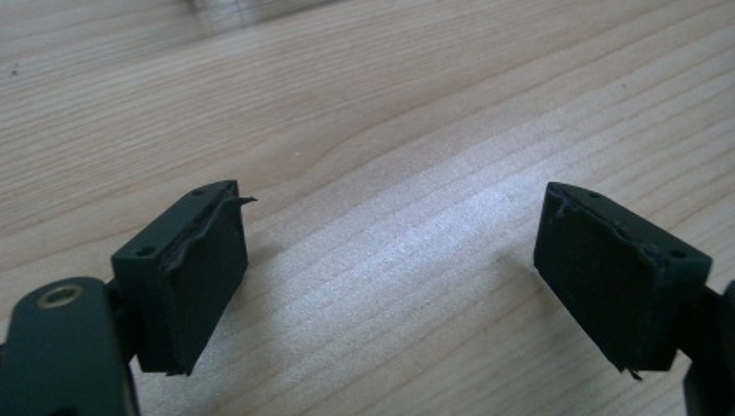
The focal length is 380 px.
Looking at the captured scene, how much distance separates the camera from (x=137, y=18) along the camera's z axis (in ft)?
0.50

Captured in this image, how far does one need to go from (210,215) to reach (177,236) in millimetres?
11

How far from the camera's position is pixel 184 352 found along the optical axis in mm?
69

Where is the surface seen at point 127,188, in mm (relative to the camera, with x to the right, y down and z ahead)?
(-75, -6, 117)

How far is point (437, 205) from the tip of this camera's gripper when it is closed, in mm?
15

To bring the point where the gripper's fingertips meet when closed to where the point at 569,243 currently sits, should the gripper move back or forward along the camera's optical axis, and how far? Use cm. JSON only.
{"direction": "back", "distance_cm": 3.1}

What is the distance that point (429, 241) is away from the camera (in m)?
0.11

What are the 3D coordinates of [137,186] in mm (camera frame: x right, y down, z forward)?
(-72, -7, 118)

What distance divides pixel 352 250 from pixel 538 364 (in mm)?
58

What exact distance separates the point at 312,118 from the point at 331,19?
0.167 ft

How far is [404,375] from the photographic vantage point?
95 millimetres

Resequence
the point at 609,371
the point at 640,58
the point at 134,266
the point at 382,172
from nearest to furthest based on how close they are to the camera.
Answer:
1. the point at 134,266
2. the point at 609,371
3. the point at 382,172
4. the point at 640,58

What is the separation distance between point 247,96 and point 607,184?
0.413 ft

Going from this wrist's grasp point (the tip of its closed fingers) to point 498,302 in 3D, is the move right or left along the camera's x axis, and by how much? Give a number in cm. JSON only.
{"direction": "right", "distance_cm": 2.7}

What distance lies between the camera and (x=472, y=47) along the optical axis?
14.7 cm

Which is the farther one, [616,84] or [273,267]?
[616,84]

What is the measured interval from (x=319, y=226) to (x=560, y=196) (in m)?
0.07

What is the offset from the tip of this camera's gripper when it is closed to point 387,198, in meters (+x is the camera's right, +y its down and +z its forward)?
(-0.003, -0.011, 0.004)

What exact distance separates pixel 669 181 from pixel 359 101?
4.19 inches

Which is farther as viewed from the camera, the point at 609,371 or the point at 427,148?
the point at 427,148

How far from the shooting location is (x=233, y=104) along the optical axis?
0.13 metres

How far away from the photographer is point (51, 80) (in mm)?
136

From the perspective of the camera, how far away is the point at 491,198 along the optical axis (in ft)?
0.39

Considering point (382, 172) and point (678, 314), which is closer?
point (678, 314)

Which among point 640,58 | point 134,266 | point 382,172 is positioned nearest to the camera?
point 134,266

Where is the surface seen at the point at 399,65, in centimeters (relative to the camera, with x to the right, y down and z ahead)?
(1.2, -5.4, 14.2)

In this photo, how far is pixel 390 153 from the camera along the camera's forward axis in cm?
12.5
